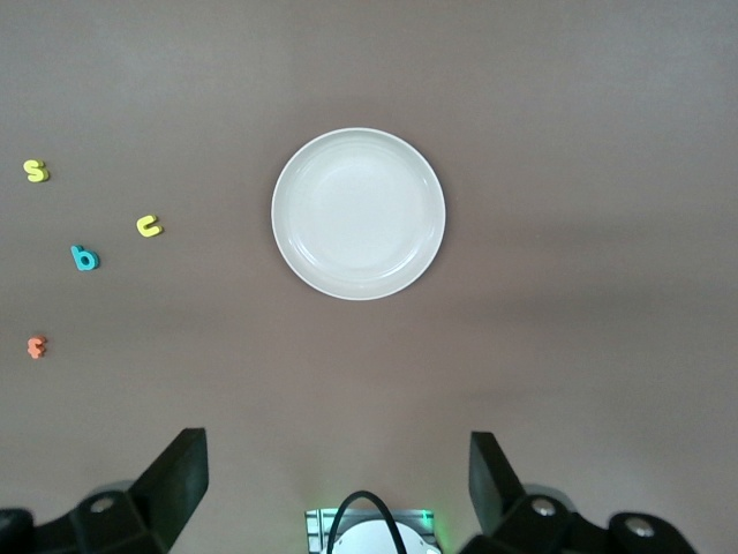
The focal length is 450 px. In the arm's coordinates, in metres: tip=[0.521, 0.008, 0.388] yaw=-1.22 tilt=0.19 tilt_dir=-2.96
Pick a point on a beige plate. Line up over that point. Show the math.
Beige plate: pixel (359, 215)
Spot straight below the gripper: (369, 232)
Gap right in the picture ≈ -0.013 m
Gap up in the picture ≈ 0.021 m
Picture right, in the arm's axes = (cos(yaw), sin(yaw)) = (cos(-1.22), sin(-1.22)) = (0.344, -0.939)
Picture up, in the arm's axes = (-sin(yaw), cos(yaw)) = (0.939, 0.344)
Move = gap right × picture right + gap up × picture up = -0.013 × (0.344, -0.939) + 0.021 × (0.939, 0.344) = (0.015, 0.019) m
New position = tip + move = (0.521, 0.008) + (0.015, 0.019) = (0.536, 0.027) m
Length of the move = √(0.015² + 0.019²) = 0.024 m
Lined up to begin with (within 0.02 m)? 0.024 ≥ 0.02, so no
